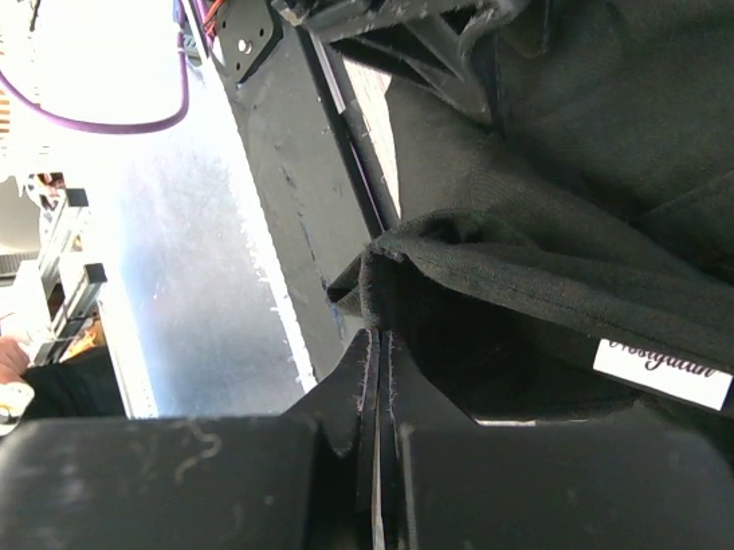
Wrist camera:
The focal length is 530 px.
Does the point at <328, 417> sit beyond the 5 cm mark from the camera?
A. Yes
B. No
A
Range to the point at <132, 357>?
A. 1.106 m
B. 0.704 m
B
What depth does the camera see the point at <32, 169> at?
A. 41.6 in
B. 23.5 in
A
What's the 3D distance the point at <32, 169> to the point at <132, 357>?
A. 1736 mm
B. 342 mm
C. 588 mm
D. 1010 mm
C
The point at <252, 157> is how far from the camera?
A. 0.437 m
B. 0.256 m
A
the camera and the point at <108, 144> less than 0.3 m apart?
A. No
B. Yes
A
